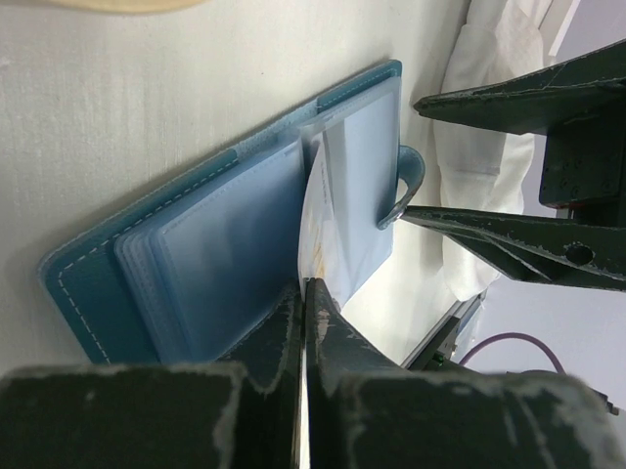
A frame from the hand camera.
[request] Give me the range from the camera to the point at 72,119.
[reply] 83 mm
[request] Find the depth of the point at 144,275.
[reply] 98 mm
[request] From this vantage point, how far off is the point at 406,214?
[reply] 207 mm
